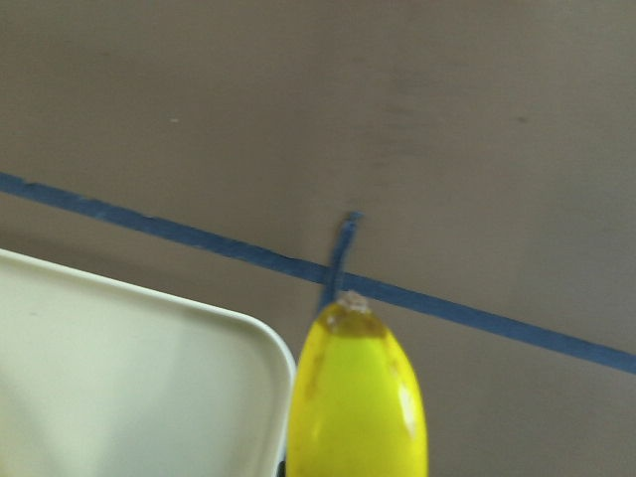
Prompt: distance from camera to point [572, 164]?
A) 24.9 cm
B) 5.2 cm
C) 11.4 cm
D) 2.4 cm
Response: A)

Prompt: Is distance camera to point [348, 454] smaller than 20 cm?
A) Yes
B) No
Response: A)

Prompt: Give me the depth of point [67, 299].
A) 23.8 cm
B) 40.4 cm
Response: A)

